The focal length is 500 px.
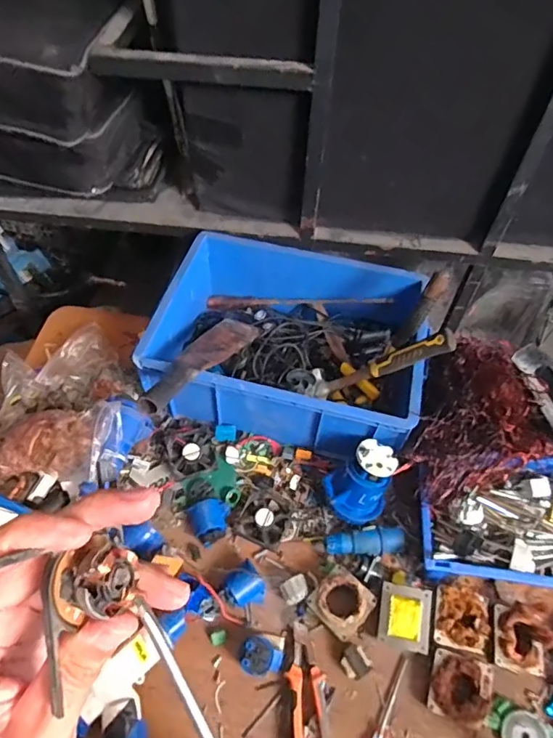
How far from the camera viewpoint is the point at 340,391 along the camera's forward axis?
96.3 cm

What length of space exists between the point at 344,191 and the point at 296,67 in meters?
0.245

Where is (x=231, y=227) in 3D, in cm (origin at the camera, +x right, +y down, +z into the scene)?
(-9.4, -29.9, 105.1)

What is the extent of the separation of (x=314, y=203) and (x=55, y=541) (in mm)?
905

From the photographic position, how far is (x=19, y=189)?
1.029 meters

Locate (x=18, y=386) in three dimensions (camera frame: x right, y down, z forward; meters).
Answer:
(-0.520, 0.034, 1.001)

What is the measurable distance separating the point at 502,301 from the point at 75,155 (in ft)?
3.743

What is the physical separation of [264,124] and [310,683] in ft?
2.982

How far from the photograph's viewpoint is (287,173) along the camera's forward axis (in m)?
0.963

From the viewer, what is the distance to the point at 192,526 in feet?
2.750

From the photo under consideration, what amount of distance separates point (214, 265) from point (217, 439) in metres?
0.399

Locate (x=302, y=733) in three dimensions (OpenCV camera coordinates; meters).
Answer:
(0.036, 0.503, 0.685)

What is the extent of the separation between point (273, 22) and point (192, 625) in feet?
3.023

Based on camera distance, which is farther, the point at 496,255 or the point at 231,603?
the point at 496,255

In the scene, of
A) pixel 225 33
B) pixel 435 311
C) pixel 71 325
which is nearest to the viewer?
pixel 225 33

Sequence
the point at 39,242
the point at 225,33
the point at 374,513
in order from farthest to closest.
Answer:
the point at 39,242 > the point at 374,513 > the point at 225,33

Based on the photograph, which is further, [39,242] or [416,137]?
[39,242]

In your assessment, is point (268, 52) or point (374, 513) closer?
point (268, 52)

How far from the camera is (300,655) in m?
0.743

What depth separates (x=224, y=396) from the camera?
90.8 cm

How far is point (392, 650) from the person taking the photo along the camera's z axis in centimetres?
76.6

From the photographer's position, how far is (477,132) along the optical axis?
2.844 feet

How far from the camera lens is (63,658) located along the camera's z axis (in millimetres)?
177
